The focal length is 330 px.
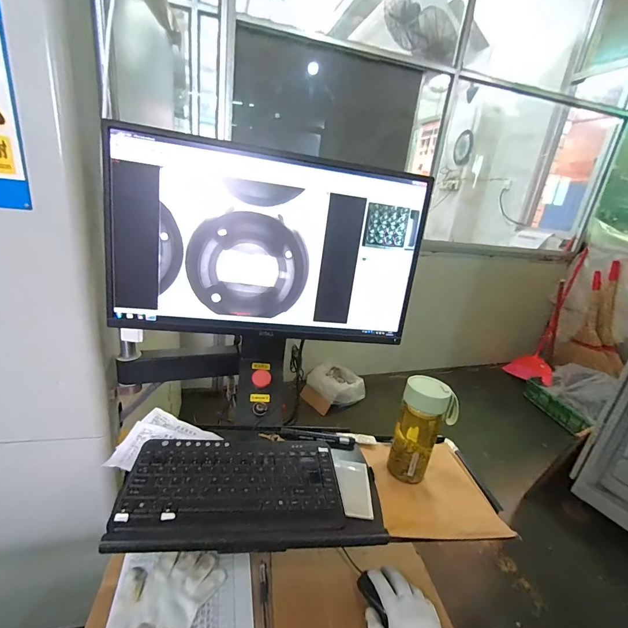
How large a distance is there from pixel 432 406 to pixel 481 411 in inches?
74.69

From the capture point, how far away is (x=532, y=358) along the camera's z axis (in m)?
2.440

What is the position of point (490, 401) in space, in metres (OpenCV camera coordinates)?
(1.174, 0.583, 2.234)

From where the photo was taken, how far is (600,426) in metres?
1.365

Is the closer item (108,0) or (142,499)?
(142,499)

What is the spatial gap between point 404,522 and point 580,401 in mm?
2352

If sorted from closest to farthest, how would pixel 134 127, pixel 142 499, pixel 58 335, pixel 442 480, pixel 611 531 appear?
pixel 142 499 → pixel 134 127 → pixel 442 480 → pixel 58 335 → pixel 611 531

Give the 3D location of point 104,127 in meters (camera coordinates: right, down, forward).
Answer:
(-0.315, -0.280, 0.495)

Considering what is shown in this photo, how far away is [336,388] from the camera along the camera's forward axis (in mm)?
2034

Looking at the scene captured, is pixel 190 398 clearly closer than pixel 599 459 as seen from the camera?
No

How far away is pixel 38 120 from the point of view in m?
0.531

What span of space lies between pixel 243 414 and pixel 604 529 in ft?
5.464

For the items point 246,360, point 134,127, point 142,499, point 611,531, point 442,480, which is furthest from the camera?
point 611,531

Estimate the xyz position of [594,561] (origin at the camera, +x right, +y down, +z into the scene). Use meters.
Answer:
(1.149, 1.016, 1.376)

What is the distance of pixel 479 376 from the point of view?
2437 millimetres

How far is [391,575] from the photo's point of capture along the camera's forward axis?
21.71 inches

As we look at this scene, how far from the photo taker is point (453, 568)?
1.219m

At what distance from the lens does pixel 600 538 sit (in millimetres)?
1386

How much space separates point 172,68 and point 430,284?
1.940m

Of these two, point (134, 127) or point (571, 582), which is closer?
point (134, 127)

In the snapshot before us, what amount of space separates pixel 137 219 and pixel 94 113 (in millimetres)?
209

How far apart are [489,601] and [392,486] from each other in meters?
1.032

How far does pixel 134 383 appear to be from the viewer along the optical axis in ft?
2.403
